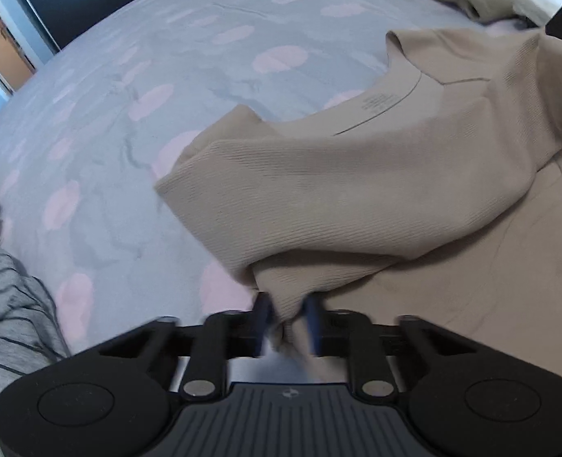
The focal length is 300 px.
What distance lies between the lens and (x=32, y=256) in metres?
0.27

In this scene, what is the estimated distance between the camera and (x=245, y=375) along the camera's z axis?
0.17 meters

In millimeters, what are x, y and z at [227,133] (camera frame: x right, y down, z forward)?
(-44, -77, 239)

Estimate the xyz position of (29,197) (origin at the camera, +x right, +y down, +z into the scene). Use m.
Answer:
(-0.376, -0.046, 0.341)

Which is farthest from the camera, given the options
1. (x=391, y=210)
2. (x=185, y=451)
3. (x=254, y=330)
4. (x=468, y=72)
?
(x=468, y=72)

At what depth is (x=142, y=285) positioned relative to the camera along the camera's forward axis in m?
0.22

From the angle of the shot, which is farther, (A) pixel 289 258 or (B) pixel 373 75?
(B) pixel 373 75

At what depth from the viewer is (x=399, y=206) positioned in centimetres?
16.2

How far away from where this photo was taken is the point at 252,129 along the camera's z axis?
242 millimetres

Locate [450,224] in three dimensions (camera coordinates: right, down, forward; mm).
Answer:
(96, -3, 155)

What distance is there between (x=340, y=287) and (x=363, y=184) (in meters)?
0.06

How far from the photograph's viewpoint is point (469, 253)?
176mm

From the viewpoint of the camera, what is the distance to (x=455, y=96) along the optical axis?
0.793 ft

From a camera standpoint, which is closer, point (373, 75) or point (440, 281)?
point (440, 281)

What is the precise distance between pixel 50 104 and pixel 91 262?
22.16 inches

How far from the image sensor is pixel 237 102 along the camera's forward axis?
309 mm

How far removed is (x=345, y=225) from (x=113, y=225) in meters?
0.22

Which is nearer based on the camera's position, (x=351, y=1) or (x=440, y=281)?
(x=440, y=281)

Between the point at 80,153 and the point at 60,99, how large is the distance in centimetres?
33.0

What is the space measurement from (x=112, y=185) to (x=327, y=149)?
9.22 inches

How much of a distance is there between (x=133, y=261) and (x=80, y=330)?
0.08 m

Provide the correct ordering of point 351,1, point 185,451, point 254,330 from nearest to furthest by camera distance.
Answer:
point 185,451, point 254,330, point 351,1

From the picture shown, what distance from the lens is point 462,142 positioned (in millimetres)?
183
